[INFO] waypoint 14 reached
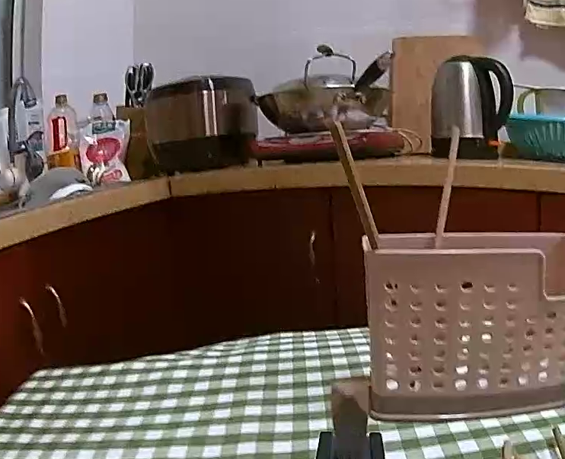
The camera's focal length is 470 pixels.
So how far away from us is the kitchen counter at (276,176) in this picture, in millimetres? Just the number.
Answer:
884
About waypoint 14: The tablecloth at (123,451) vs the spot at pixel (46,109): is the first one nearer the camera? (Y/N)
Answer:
Y.
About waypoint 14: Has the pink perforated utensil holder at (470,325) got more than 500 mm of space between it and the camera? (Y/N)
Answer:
N.
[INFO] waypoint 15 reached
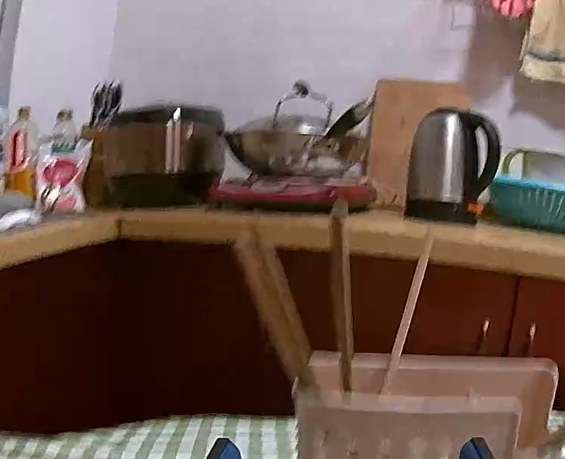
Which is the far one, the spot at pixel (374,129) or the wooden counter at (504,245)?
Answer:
spot at pixel (374,129)
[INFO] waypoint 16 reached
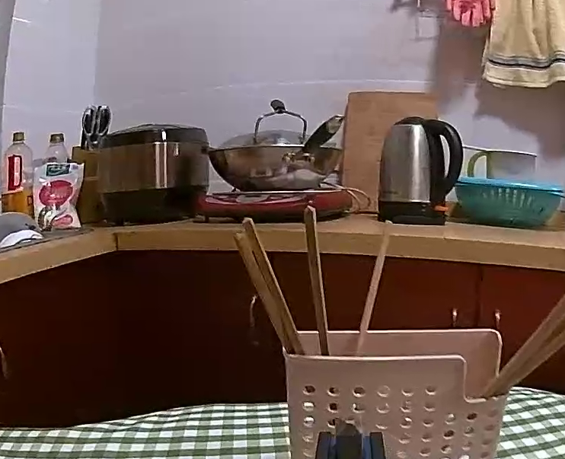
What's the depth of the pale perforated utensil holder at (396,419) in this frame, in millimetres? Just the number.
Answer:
331
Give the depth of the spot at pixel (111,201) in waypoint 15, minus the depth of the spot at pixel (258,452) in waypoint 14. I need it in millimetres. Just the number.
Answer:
835
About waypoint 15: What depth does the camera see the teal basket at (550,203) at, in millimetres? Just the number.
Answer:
855
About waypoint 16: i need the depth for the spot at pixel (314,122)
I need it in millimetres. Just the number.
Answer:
1384
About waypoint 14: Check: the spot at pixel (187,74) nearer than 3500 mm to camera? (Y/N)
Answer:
Y.
